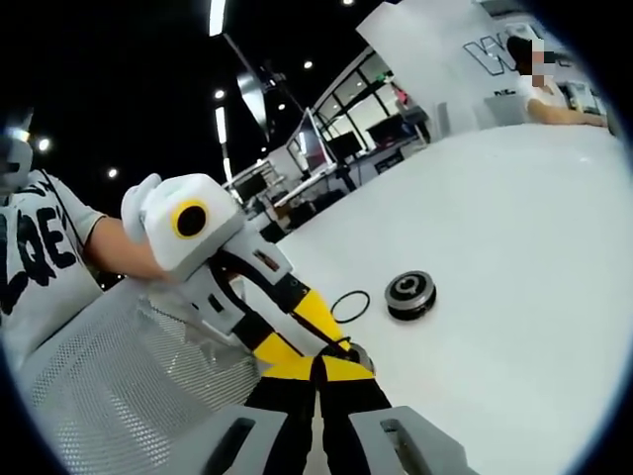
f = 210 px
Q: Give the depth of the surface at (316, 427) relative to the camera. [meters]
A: 0.109
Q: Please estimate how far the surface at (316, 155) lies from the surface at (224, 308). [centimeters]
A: 76.5
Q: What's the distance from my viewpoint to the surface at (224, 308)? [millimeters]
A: 137
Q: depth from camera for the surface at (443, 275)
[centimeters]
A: 17.2
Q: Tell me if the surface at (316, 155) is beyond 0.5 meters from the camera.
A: yes
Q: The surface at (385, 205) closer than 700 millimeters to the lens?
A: yes
